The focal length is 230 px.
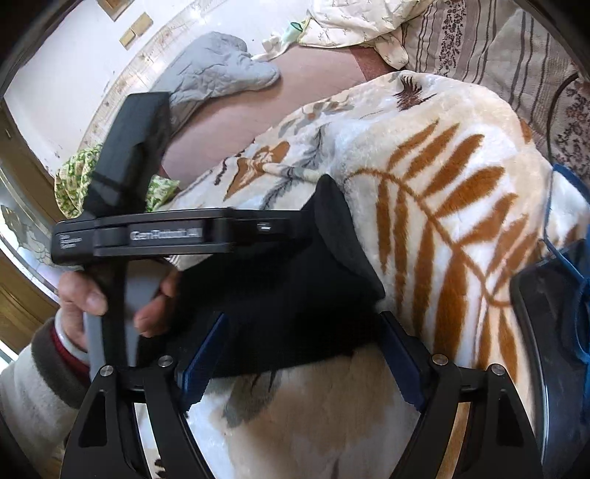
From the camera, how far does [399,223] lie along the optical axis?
0.329 ft

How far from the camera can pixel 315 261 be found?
0.452 feet

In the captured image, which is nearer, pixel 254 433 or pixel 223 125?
pixel 254 433

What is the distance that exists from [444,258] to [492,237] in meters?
0.026

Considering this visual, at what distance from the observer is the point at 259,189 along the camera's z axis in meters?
0.299

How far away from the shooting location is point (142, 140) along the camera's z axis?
91 mm

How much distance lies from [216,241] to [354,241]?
0.235ft

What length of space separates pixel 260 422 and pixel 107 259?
0.439ft

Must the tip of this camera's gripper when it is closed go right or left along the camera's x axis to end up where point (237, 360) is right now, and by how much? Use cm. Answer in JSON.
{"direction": "left", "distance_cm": 4.5}

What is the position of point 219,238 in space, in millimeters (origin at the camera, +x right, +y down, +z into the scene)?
(-35, -7, 93)

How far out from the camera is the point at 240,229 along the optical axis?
0.101 m

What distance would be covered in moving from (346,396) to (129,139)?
0.181m

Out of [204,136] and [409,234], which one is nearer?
[409,234]

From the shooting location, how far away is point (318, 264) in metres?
0.136

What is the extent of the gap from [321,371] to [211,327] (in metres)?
0.065

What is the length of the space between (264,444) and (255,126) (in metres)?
0.596

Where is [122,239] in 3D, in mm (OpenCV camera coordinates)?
(-80, -6, 79)

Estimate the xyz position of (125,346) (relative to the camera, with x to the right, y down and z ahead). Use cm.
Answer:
(-11.7, 6.2, 10.9)

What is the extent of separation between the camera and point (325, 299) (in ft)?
0.409

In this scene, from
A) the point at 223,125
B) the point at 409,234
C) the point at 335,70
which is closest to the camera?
the point at 409,234

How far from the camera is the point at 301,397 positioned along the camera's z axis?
0.110 meters

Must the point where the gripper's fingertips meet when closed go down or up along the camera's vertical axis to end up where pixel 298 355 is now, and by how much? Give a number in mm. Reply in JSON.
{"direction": "down", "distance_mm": 23}

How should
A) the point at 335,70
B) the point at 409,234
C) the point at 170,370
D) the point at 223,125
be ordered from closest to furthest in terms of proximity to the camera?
the point at 170,370
the point at 409,234
the point at 335,70
the point at 223,125

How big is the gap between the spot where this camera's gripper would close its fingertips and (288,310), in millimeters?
11

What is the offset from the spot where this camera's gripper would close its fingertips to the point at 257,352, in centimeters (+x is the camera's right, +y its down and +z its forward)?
(-2.9, 2.7, 0.7)

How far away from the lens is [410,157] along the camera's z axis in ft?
0.338

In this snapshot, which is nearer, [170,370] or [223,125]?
[170,370]
